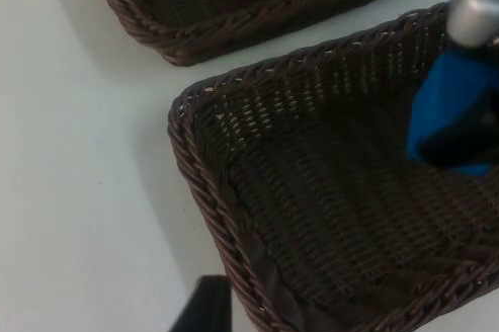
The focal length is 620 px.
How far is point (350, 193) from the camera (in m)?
0.44
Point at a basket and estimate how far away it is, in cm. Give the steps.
Pixel: (349, 242)
Edge pixels: (305, 48), (428, 321)
Size in pixels = sqrt((428 - 305)^2 + (321 - 48)^2) = 299 px
True size: about 19.3 cm
Depth = focal length * true size / size in pixels = 620 * 19.3 / 299 = 40.0 cm
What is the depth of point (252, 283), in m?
0.35
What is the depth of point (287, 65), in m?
0.42
